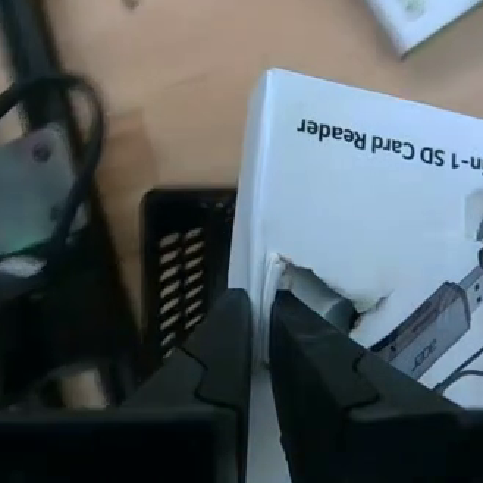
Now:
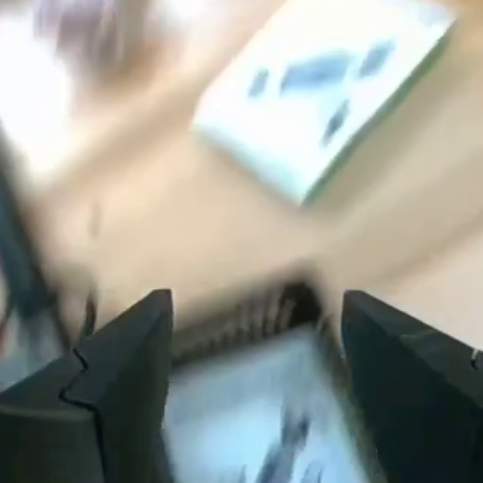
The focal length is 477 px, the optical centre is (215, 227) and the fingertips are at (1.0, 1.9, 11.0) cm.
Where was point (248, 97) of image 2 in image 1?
out of view
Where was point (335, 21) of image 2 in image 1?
out of view
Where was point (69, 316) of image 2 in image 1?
[78, 109]
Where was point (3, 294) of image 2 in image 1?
[6, 71]
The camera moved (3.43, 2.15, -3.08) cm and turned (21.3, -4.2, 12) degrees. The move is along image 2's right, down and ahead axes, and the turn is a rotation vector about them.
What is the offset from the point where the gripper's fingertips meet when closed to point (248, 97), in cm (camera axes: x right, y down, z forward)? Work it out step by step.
Match in image 1: out of view, so can't triangulate
Depth ≈ 27.3 cm
Right of the camera = (x - centre x) · depth / focal length = (248 - 215) · 27.3 / 477 = 1.9 cm
Down from the camera = (y - centre y) · depth / focal length = (97 - 227) · 27.3 / 477 = -7.4 cm
Offset = (right, down, depth) - fingertips = (1.9, -7.4, 27.3) - (1.0, 1.9, 11.0) = (0.9, -9.3, 16.3) cm
Between the fingers? no
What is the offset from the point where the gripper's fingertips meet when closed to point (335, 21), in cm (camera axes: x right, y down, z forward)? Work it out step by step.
Match in image 1: out of view, so can't triangulate
Depth ≈ 26.6 cm
Right of the camera = (x - centre x) · depth / focal length = (335 - 215) · 26.6 / 477 = 6.7 cm
Down from the camera = (y - centre y) · depth / focal length = (21 - 227) · 26.6 / 477 = -11.5 cm
Offset = (right, down, depth) - fingertips = (6.7, -11.5, 26.6) - (1.0, 1.9, 11.0) = (5.7, -13.4, 15.6) cm
Between the fingers? no
